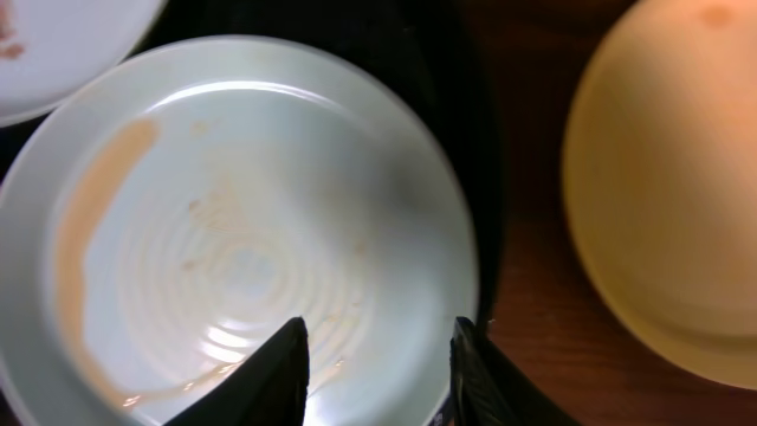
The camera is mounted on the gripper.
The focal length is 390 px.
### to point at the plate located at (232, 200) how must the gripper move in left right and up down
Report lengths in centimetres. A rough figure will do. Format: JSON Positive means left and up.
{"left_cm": 6, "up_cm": 1}

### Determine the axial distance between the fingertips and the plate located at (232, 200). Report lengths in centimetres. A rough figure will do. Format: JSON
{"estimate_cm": 8}

